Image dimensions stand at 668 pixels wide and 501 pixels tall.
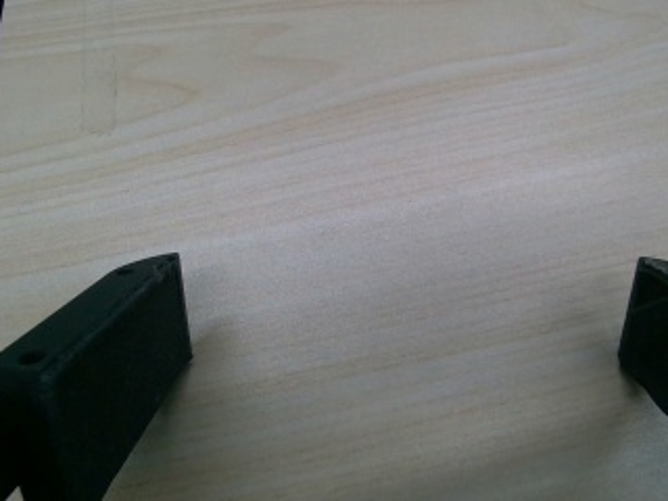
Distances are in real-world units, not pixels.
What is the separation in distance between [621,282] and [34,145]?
15.7cm

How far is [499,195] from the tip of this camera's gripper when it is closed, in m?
0.034

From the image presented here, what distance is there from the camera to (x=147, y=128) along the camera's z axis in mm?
130

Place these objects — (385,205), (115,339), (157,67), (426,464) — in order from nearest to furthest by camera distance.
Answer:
(115,339)
(426,464)
(385,205)
(157,67)

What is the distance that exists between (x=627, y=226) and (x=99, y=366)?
11.7cm

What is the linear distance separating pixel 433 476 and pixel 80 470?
0.201 ft

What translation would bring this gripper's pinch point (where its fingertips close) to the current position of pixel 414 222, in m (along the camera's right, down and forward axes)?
(0.003, -0.015, 0.000)

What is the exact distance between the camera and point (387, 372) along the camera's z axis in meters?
0.098

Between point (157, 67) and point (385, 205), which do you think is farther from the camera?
point (157, 67)

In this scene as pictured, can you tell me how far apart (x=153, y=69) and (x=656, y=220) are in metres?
0.147

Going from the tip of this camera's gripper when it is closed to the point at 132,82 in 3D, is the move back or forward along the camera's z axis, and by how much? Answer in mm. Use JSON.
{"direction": "forward", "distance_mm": 26}

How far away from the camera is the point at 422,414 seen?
93 millimetres

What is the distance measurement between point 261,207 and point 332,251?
0.022 m

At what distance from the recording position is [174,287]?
84mm

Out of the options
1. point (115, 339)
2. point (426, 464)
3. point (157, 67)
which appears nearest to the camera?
point (115, 339)

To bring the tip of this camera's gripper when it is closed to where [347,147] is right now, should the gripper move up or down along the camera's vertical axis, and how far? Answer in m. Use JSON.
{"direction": "up", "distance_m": 0.036}

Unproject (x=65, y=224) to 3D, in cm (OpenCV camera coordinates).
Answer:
(-6.7, -0.7, 11.8)

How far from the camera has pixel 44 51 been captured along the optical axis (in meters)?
0.146

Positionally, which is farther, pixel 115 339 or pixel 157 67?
pixel 157 67

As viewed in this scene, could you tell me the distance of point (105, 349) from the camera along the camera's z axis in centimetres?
6.7

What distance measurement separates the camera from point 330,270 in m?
0.109

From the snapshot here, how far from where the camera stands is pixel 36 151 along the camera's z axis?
0.423 feet

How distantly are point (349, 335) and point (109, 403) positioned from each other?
0.163ft

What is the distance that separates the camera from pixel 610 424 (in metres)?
0.090

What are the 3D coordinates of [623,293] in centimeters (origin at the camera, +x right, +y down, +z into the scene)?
(6.8, 1.0, 10.2)

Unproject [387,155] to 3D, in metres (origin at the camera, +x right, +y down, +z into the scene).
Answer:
(0.015, -0.026, 0.122)

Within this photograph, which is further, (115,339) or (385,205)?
(385,205)
